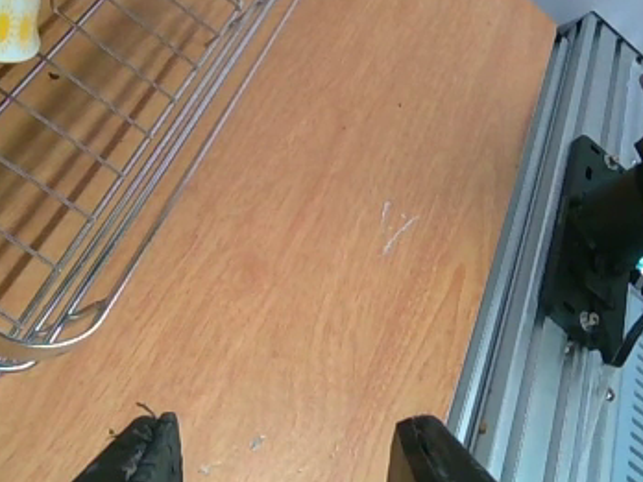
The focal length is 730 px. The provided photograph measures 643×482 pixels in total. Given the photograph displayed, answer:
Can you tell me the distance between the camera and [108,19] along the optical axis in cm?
40.5

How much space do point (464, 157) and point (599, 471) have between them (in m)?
0.227

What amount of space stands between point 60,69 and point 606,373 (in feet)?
1.325

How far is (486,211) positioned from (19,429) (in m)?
0.349

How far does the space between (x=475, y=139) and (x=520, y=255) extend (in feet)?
0.315

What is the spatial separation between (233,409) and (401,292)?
0.457 feet

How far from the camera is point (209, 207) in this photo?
39.1cm

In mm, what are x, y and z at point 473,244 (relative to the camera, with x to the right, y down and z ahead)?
(103, 2, 499)

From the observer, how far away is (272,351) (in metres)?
0.375

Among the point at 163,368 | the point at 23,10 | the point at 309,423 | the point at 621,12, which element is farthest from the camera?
the point at 621,12

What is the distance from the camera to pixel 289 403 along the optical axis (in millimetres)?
368

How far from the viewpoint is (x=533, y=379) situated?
0.472 m

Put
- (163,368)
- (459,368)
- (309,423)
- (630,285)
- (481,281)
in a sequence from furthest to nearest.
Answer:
(630,285), (481,281), (459,368), (309,423), (163,368)

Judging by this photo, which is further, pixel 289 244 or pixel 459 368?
pixel 459 368

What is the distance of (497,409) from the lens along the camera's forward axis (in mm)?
448

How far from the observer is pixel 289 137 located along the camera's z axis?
447 millimetres

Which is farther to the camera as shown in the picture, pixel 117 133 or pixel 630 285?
pixel 630 285

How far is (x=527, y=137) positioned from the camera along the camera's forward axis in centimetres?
59.7

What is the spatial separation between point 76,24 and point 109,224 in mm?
123

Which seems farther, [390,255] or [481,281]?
[481,281]

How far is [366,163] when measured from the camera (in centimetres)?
47.6

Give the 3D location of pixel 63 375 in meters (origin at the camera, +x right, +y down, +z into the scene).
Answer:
(-0.112, 0.058, 0.311)

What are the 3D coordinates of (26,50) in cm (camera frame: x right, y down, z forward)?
(-11.7, -7.6, 27.7)
